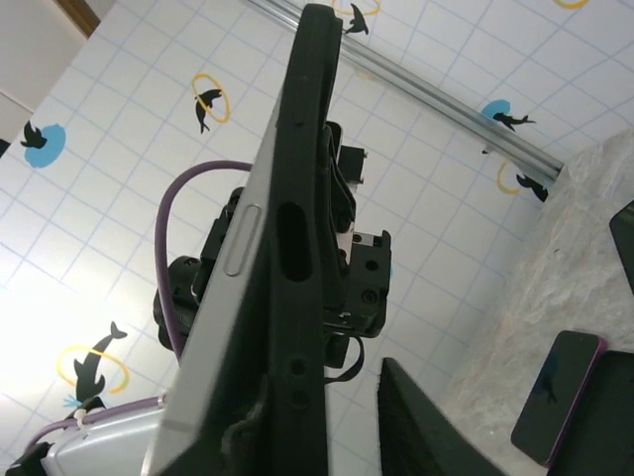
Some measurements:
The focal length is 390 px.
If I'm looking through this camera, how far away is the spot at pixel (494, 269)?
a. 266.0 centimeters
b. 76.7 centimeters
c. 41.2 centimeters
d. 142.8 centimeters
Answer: b. 76.7 centimeters
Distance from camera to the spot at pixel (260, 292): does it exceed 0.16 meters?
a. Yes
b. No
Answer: b. No
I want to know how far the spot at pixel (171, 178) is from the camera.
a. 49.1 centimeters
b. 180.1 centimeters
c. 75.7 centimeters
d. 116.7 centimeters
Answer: c. 75.7 centimeters
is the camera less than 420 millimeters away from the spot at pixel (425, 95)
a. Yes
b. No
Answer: b. No
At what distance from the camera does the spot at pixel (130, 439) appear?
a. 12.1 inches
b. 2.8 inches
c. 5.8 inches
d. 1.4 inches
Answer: a. 12.1 inches
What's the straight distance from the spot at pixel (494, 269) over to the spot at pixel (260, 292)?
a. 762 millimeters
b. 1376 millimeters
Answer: a. 762 millimeters
